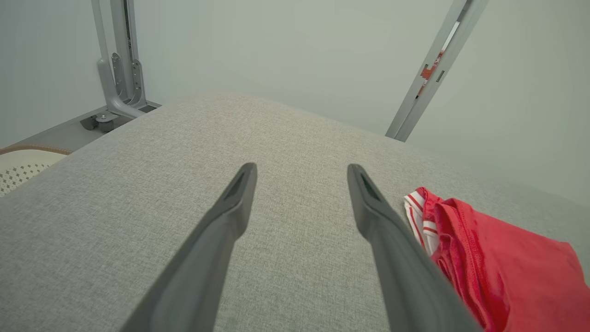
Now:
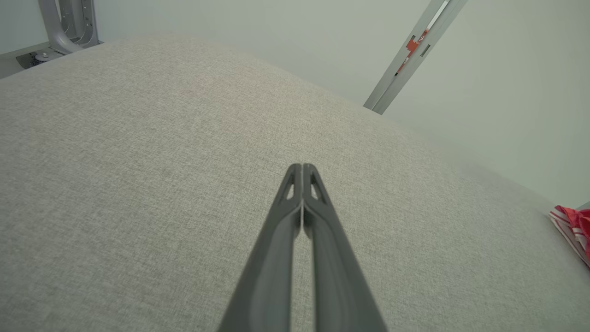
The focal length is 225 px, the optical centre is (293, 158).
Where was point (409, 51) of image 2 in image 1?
[424, 79]
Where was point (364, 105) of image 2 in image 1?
[387, 133]
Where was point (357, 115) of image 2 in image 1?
[381, 146]
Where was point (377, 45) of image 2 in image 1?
[392, 77]
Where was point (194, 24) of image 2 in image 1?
[225, 79]
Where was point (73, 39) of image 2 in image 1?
[125, 101]
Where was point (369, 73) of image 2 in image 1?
[388, 102]
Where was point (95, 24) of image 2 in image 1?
[143, 87]
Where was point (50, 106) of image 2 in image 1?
[129, 165]
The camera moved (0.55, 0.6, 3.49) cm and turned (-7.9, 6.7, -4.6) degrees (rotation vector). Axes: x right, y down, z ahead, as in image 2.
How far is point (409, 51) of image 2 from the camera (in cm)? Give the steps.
Match in image 1: (424, 79)
Lens distortion: small
Without the rotation = (424, 79) rotated by (7.9, -6.7, 4.6) degrees = (404, 58)
Shift in y = 58 - 51 = 7 px, too small to triangulate
Depth ≈ 64.6 cm
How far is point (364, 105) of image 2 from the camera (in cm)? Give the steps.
Match in image 1: (387, 133)
Lens distortion: small
Without the rotation = (387, 133) rotated by (7.9, -6.7, 4.6) degrees = (362, 109)
Shift in y = 109 - 105 = 4 px, too small to triangulate
Depth ≈ 76.5 cm
